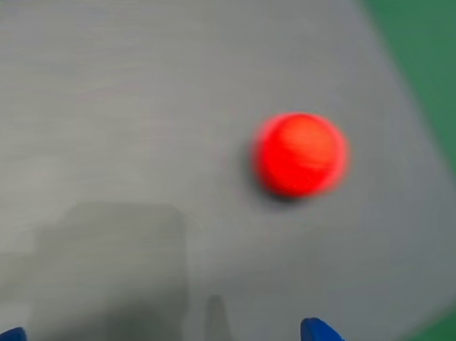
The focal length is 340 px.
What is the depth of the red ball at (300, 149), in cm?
12.5
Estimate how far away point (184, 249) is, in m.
0.130
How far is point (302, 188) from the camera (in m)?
0.124
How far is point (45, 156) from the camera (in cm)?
12.7
